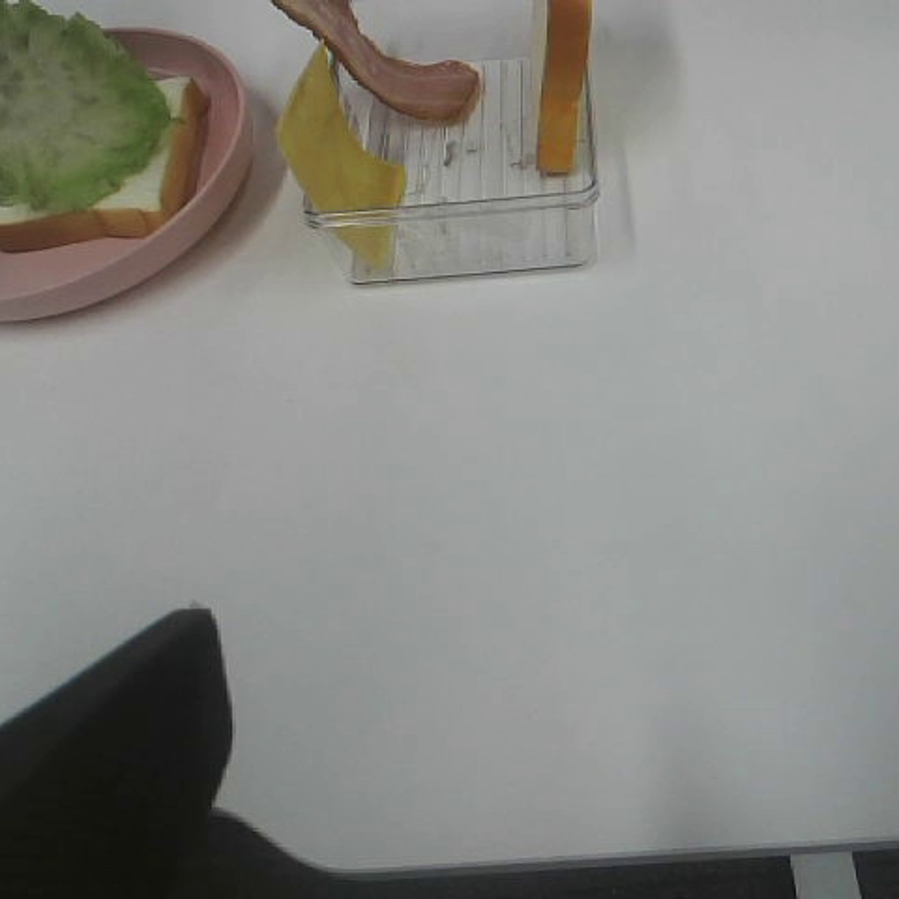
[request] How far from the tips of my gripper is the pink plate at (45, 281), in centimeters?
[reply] 43.6
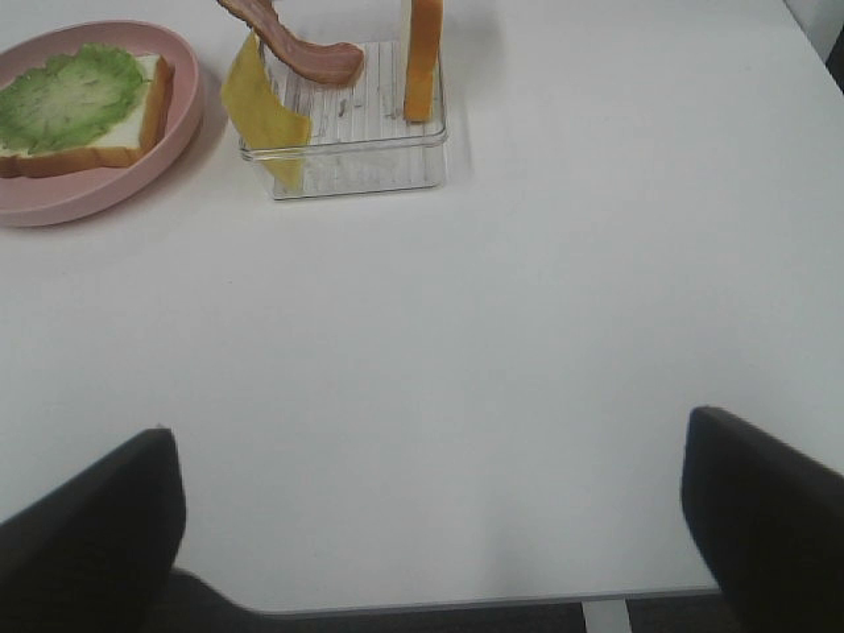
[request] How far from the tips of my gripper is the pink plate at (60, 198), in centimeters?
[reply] 43.5
